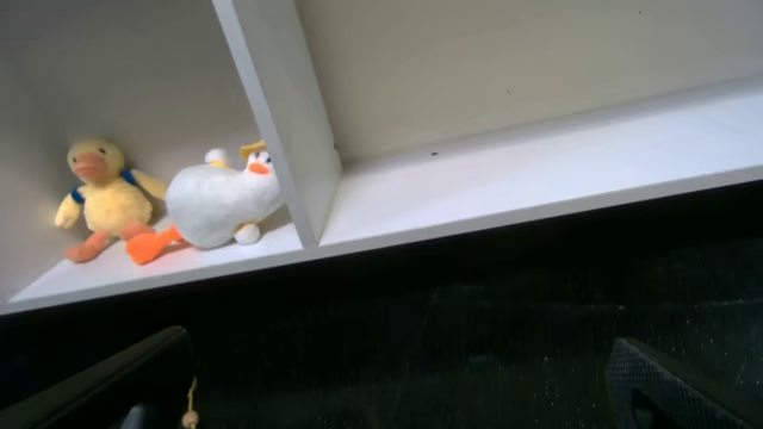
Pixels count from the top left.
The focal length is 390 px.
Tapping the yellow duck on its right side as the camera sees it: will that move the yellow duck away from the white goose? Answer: yes
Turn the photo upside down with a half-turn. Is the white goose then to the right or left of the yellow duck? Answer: left
